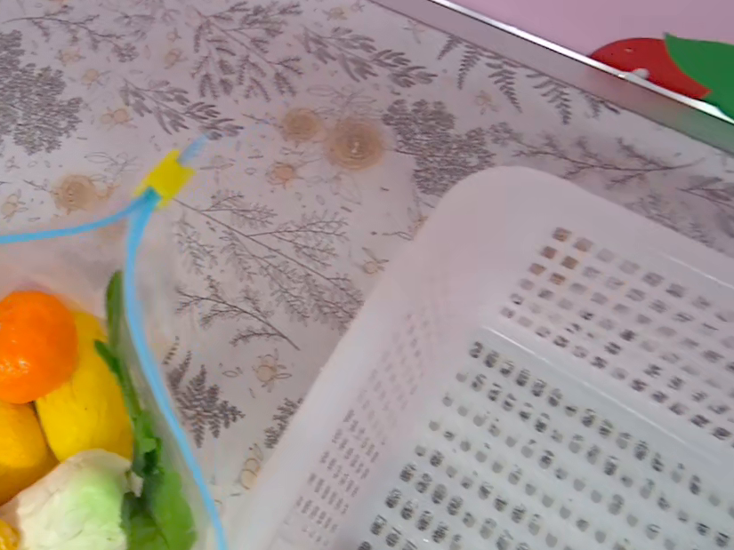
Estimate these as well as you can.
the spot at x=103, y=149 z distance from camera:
422 mm
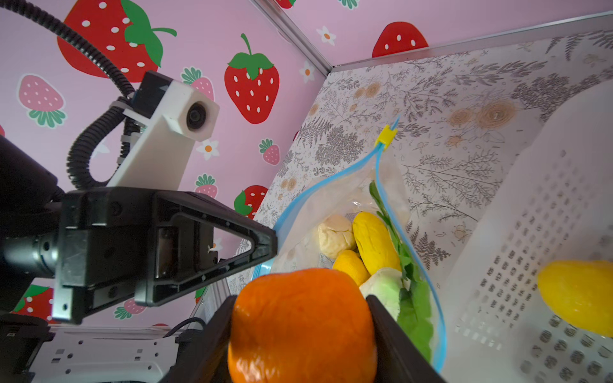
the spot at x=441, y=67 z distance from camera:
391 mm
